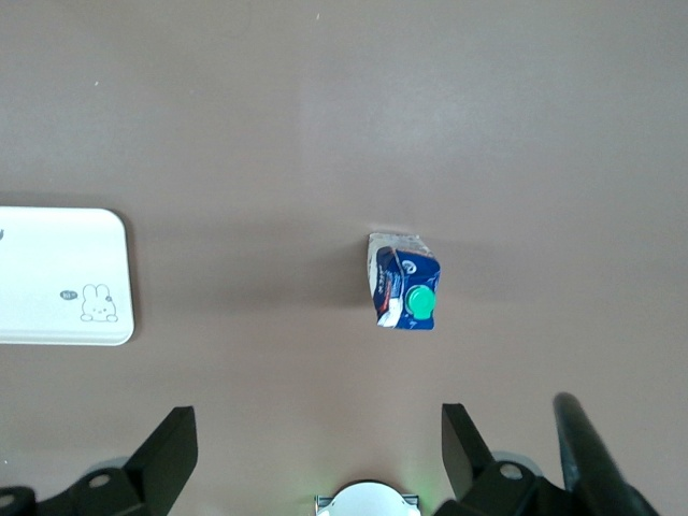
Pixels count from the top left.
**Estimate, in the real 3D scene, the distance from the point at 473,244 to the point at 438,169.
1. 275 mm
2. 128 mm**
2

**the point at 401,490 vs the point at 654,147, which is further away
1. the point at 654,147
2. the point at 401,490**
2

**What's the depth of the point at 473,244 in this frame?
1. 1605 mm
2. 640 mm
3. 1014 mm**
2

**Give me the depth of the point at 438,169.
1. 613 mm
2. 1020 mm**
1

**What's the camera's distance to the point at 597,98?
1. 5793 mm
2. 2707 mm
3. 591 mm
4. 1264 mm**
3

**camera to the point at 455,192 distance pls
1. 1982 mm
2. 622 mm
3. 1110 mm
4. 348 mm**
2

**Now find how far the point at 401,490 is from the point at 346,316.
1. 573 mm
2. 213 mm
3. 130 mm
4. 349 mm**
4

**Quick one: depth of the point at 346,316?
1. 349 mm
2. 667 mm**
2

